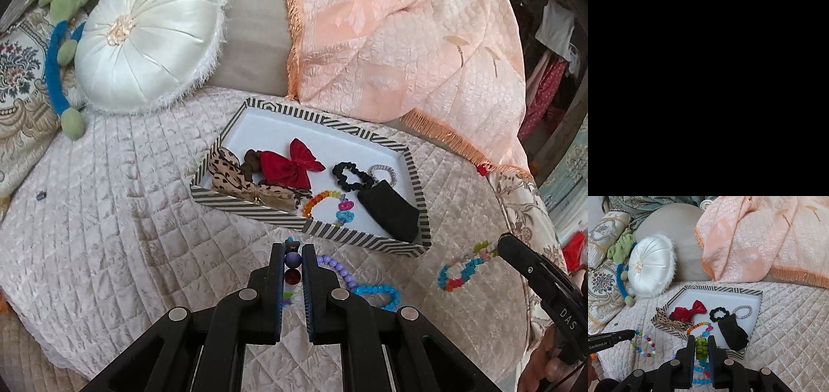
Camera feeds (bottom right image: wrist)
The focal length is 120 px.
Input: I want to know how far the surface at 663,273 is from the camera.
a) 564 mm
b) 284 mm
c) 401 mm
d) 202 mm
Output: a
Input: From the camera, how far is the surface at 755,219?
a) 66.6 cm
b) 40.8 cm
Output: b
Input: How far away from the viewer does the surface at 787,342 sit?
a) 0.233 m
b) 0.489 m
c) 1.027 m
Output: a
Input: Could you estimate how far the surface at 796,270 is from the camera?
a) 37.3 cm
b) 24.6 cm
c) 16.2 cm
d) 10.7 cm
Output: a
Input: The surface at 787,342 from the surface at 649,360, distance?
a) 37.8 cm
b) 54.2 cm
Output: a
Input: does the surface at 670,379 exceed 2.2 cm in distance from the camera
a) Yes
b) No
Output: a
